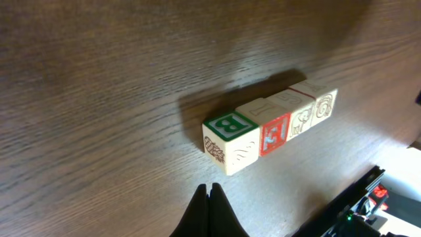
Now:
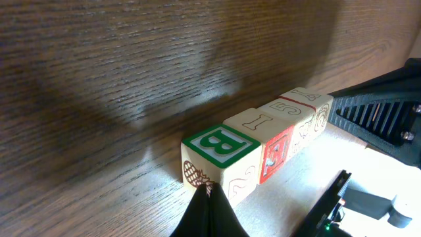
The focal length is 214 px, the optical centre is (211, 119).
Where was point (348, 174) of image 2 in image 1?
[381, 171]
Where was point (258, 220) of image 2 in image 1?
[272, 193]
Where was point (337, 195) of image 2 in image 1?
[364, 189]
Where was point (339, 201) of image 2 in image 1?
[366, 195]
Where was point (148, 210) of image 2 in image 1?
[180, 159]
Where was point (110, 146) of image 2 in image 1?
[157, 108]
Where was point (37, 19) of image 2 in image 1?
[124, 31]
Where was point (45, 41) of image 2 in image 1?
[127, 42]
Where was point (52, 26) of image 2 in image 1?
[131, 34]
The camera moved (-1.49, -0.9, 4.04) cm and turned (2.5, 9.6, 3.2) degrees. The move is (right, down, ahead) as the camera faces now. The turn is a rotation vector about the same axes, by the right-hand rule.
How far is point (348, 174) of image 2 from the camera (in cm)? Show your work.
In image 1: (381, 171)
Lens distortion: small
Corrected for the turn = (381, 171) rotated by (-2.5, -9.6, -3.2) degrees = (333, 167)
Disparity in x = 333 − 348 = -15 px
Pixels from centre = 333 − 211 = 122 px
Depth = (focal length × move right − pixels from centre × move ahead) / disparity = (214 × (-1.49) − 122 × 4.04) / (-15) = (-318.86 − 492.88) / (-15) = -811.74 / (-15) = 54.1 cm
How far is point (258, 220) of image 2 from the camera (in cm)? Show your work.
In image 1: (272, 193)
Lens distortion: small
Corrected for the turn = (272, 193) rotated by (-2.5, -9.6, -3.2) degrees = (239, 198)
Disparity in y = 198 − 220 = -22 px
Pixels from centre = 198 − 119 = 79 px
Depth = (focal length × move down − pixels from centre × move ahead) / disparity = (214 × (-0.9) − 79 × 4.04) / (-22) = (-192.6 − 319.16) / (-22) = -511.76 / (-22) = 23.3 cm
